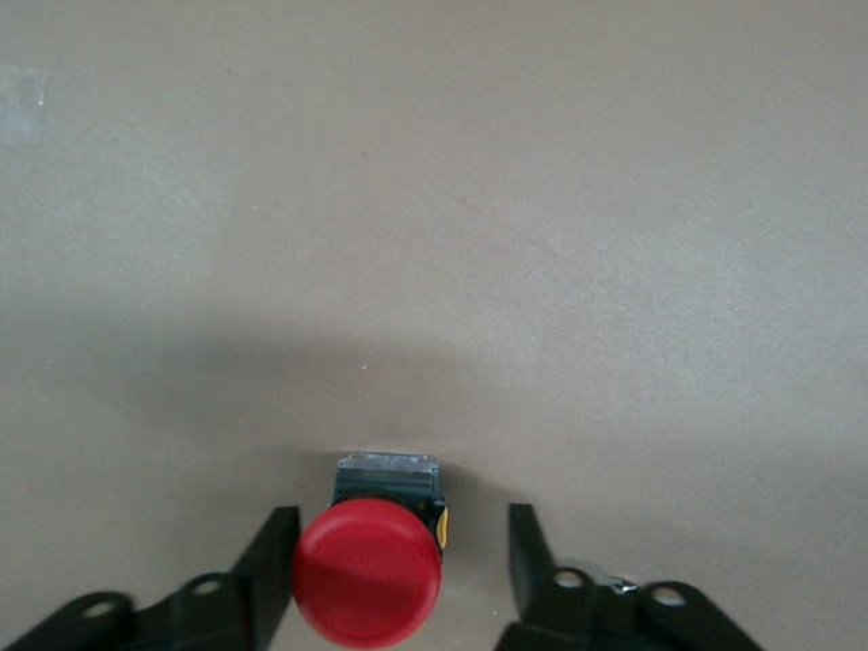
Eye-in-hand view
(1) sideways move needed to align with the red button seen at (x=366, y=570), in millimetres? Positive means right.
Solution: -9
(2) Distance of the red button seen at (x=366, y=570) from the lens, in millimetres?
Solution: 141
